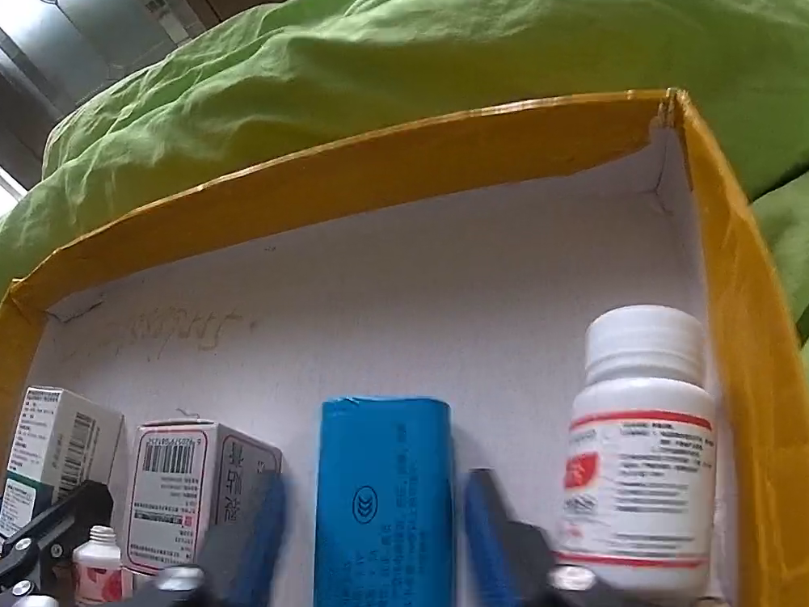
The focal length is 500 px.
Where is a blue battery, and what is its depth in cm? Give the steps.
Position in the image: (385, 522)
Edge pixels: (316, 522), (453, 524)
Size in the image = √((453 - 316)² + (524 - 522)²) = 137 px
Actual size ≈ 3.5 cm
Distance = focal length · actual size / size in the image = 500 · 3.5 / 137 = 12.8 cm
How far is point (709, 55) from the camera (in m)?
0.104
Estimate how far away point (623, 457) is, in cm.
8.6
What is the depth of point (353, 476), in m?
0.125
